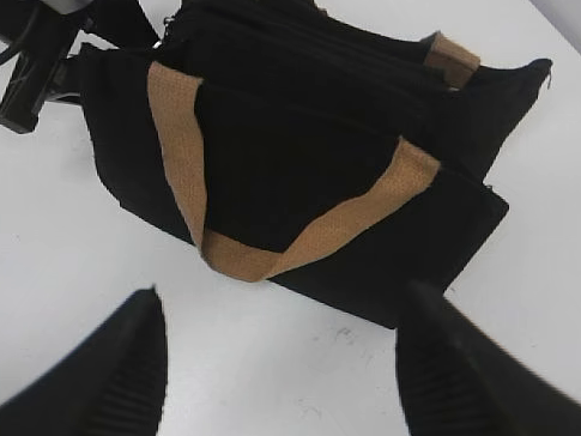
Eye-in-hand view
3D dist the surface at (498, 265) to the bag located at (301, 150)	8.9 inches.
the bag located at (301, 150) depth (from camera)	12.0 inches.
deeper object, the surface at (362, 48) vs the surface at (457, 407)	The surface at (362, 48).
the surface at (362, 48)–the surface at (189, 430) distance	11.0 inches.
